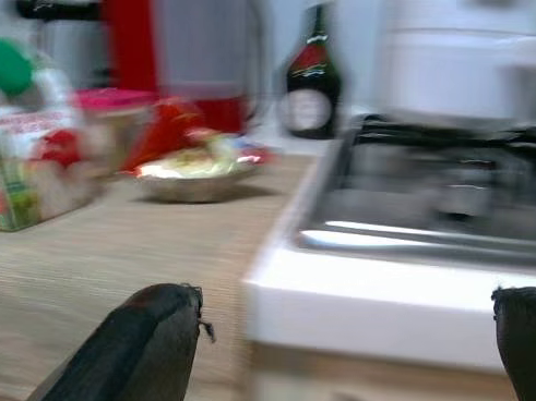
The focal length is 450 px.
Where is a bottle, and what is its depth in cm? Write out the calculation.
Location: (312, 76)
Edge pixels: (288, 67), (338, 73)
Span in pixels = sqrt((338 - 288)**2 + (73 - 67)**2) = 50 px
Real span ~ 6.8 cm
Distance = focal length * real span / span in pixels = 450 * 6.8 / 50 = 61.2 cm
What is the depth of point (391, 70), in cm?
50.6
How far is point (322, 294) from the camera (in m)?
0.215
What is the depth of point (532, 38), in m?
0.425
